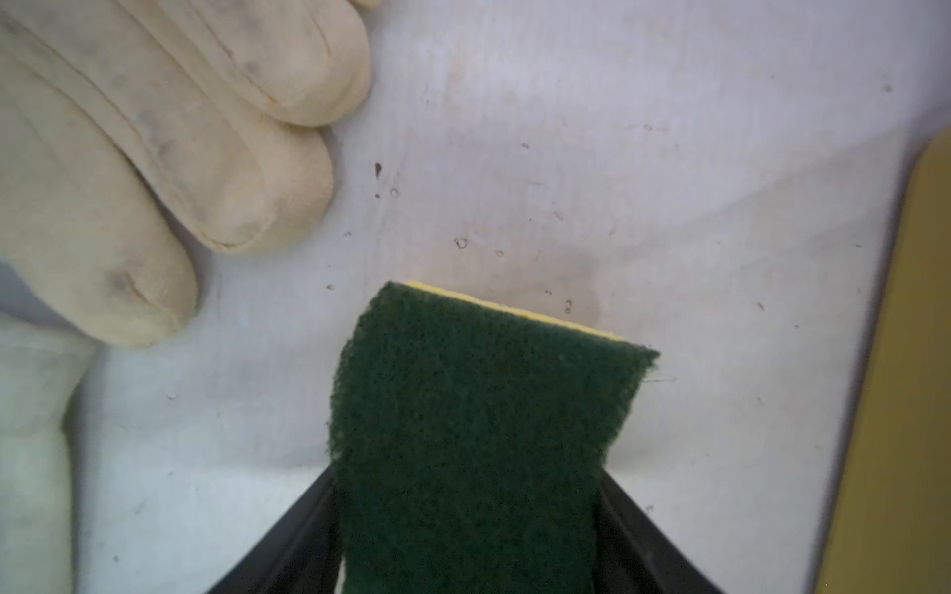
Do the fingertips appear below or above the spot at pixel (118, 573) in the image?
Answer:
The fingertips appear above the spot at pixel (118, 573) in the image.
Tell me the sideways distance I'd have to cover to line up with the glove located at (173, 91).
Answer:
About 7.4 centimeters to the left.
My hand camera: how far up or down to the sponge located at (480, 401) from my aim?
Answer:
Go 3.4 centimeters up.
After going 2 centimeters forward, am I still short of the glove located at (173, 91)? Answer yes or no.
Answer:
yes
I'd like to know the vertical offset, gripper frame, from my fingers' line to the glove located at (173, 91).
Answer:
About 9.2 centimeters up.
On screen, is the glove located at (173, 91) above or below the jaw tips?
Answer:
The glove located at (173, 91) appears above the jaw tips in the frame.
